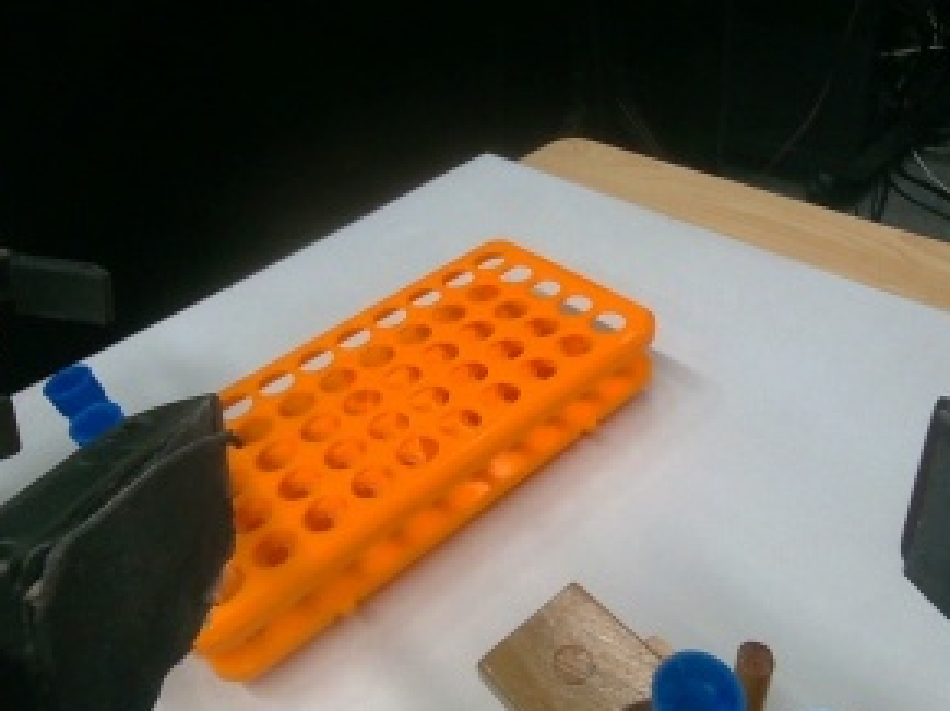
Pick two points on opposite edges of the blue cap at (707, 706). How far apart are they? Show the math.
Physical size ≈ 1.5 cm
Edges: (653, 706), (741, 706)
Size in the image = 741 - 653 = 88 px
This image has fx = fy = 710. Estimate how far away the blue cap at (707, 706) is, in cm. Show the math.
Depth = focal length · physical size / size in the image = 710 · 1.5 / 88 = 12.1 cm
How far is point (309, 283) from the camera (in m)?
0.501
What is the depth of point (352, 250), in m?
0.529
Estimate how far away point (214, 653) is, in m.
0.249
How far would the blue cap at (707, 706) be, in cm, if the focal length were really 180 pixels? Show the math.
Depth = focal length · physical size / size in the image = 180 · 1.5 / 88 = 3.1 cm
